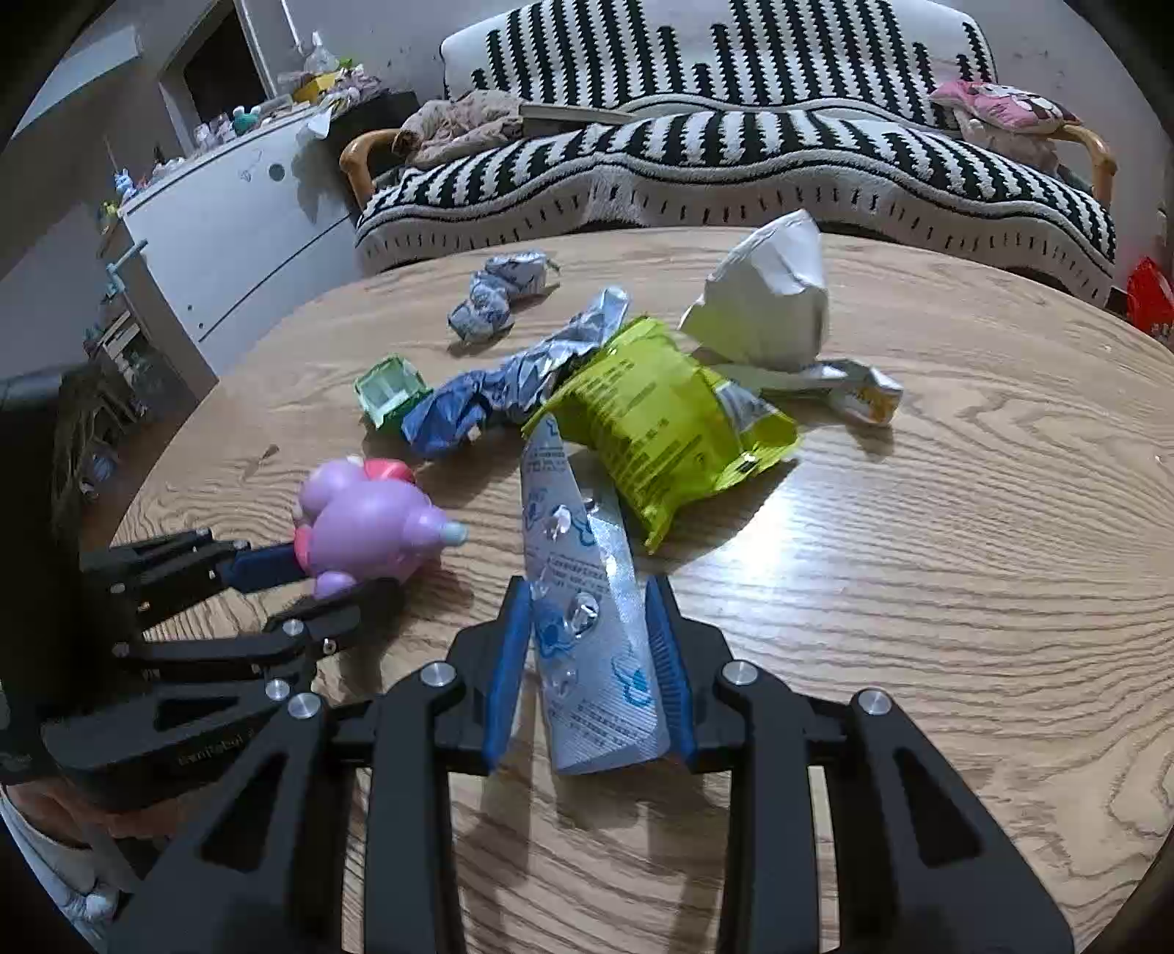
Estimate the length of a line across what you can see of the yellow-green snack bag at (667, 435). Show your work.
True size ≈ 6.5 cm
Endpoints: (590, 362), (724, 489)
Size in pixels = √((724 − 590)² + (489 − 362)²) = 185 px
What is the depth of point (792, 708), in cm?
6.5
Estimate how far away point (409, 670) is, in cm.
14.8
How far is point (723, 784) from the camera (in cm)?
10.4
